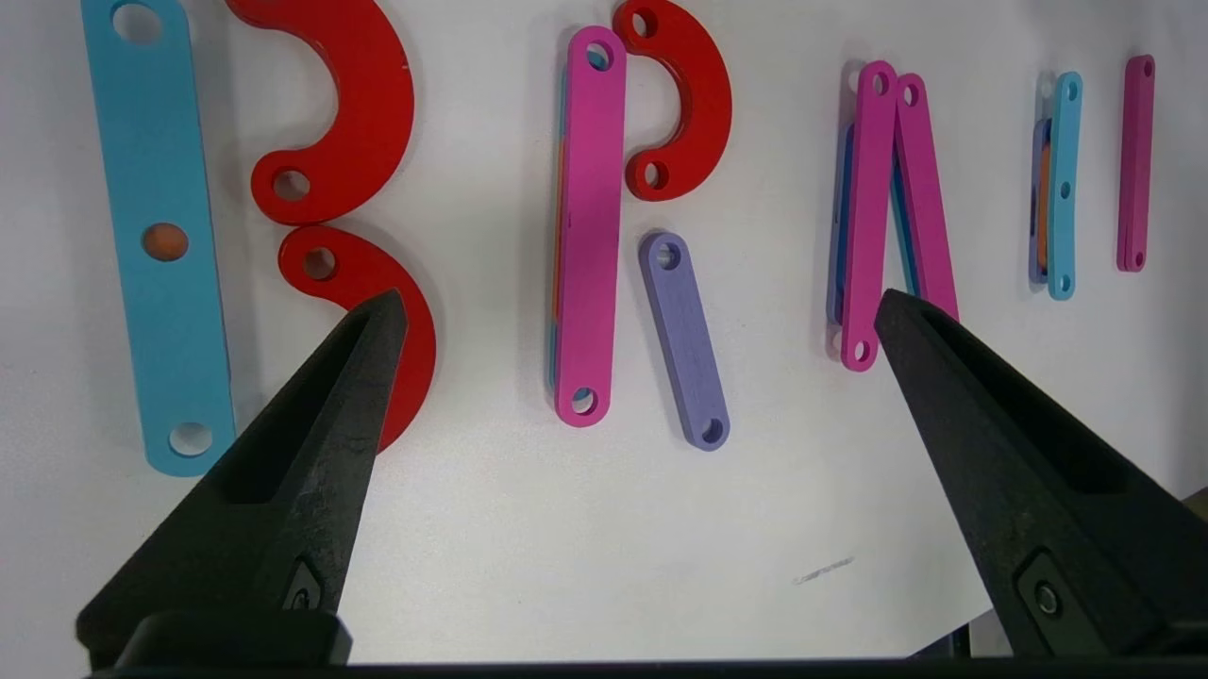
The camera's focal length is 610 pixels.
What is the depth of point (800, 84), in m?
0.25
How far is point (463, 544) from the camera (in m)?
0.20
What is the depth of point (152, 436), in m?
0.15
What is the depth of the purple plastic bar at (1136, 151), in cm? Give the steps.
True size: about 12.7 cm
Edge pixels: (1130, 271), (1141, 55)
Size in pixels = sqrt((1141 - 1130)^2 + (271 - 55)^2) = 216 px
Distance from the camera = focal length * true size / size in pixels = 610 * 12.7 / 216 = 35.9 cm
